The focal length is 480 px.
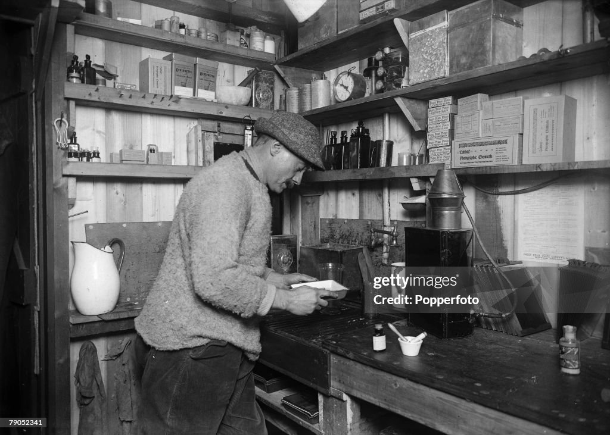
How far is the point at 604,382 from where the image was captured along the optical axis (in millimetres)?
1413

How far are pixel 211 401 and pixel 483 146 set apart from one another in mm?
1502

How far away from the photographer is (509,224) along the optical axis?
2203 millimetres

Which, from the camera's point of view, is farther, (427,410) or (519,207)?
(519,207)

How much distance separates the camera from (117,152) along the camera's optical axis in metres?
2.69

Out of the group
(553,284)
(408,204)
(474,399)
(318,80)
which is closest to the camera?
(474,399)

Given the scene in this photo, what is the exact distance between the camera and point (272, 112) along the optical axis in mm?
3115

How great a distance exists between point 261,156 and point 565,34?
136cm

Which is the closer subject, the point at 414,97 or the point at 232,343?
the point at 232,343

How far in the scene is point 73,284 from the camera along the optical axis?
2.40m

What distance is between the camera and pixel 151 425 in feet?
5.65

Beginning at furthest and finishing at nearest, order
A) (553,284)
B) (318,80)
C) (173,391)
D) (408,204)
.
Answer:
(318,80), (408,204), (553,284), (173,391)

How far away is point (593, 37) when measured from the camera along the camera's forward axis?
1698 millimetres

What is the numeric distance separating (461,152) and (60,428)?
2343 mm

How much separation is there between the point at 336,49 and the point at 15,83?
1.68 meters

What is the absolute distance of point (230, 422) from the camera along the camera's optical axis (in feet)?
6.37

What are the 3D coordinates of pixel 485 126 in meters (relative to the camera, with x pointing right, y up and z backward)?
(0.77, 0.39, -2.04)

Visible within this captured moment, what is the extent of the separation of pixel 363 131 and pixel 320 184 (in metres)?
0.58

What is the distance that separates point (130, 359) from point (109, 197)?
923 mm

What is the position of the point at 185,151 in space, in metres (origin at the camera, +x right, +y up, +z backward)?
(-0.74, 0.41, -2.97)

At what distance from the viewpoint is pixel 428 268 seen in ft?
6.49

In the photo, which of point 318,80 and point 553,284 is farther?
point 318,80

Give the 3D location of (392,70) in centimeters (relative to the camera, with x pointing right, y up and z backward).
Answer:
(46, 77, -249)
